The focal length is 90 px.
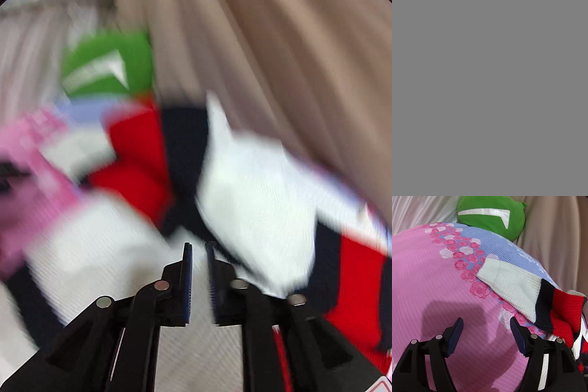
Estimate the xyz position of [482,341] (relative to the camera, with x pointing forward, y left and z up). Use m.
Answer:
(0.117, 0.009, -0.067)

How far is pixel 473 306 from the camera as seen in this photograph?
0.143 m

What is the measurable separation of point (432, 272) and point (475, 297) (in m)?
0.094

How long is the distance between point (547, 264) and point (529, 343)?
1.433ft

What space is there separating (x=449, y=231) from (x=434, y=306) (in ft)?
0.893

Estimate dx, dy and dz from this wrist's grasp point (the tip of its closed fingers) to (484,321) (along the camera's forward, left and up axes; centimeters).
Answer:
(0.5, 0.3, -0.6)

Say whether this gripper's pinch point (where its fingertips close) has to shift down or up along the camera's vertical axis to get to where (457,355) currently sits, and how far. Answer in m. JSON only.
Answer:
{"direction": "down", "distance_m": 0.044}

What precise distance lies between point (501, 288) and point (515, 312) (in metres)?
0.051

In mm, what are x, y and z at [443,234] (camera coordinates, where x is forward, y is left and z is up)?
(227, 146, 191)

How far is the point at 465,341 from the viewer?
10.9 cm

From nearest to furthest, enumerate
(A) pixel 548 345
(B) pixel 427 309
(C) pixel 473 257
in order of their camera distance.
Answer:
(A) pixel 548 345 → (B) pixel 427 309 → (C) pixel 473 257

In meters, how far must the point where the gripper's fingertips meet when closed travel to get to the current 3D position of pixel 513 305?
0.061

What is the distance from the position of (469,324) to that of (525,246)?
448mm

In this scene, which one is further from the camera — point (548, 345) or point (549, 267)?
point (549, 267)

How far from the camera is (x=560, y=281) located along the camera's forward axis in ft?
1.195

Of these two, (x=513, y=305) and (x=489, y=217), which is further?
(x=489, y=217)

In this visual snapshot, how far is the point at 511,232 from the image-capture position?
0.373m

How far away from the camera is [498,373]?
0.317ft

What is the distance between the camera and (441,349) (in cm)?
5.9

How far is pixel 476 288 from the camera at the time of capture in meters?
0.163

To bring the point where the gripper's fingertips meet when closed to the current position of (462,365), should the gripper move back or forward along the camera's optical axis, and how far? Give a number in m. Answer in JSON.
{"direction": "back", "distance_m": 0.041}

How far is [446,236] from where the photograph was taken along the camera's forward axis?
226mm

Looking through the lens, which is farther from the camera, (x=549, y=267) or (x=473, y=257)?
(x=549, y=267)

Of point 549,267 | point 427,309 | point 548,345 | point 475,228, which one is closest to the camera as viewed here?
point 548,345

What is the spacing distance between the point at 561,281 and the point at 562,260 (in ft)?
0.363

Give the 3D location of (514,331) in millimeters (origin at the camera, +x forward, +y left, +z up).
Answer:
(101, -30, -44)

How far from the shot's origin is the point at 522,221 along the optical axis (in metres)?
0.328
